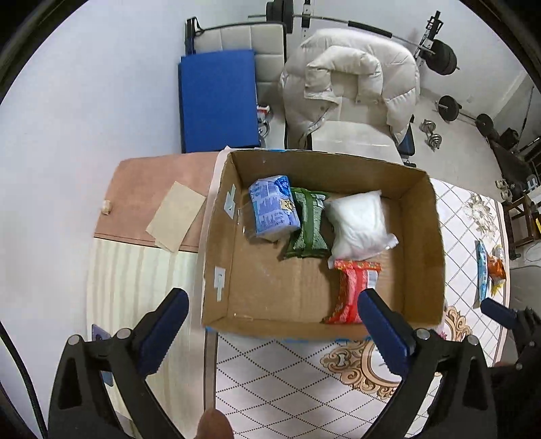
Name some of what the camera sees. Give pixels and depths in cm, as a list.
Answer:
- white pack (358, 225): 29.7 cm
- cardboard box (423, 243): 28.2 cm
- green pack (309, 225): 31.1 cm
- blue pack (273, 211): 30.4 cm
- red pack (353, 287): 28.6 cm

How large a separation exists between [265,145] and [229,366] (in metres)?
0.74

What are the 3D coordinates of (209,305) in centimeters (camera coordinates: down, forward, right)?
(9.9, 24.5, -8.2)

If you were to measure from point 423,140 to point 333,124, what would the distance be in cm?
112.6

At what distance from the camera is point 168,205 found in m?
0.39

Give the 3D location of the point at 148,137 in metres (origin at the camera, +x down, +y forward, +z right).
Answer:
(-0.297, 0.536, -0.401)

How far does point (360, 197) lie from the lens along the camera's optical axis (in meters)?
0.32

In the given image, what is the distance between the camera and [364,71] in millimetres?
535

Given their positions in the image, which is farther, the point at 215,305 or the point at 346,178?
the point at 346,178

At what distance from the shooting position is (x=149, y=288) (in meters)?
0.34

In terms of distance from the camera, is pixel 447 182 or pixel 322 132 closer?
pixel 322 132

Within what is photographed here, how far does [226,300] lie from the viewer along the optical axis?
31.8 centimetres

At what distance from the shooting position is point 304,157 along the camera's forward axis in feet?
0.96

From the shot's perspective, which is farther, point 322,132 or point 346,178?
point 322,132

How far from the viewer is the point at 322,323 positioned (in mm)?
309

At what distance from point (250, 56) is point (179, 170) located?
56.1 cm

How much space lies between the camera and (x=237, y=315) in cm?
31.9

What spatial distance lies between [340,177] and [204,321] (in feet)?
0.98
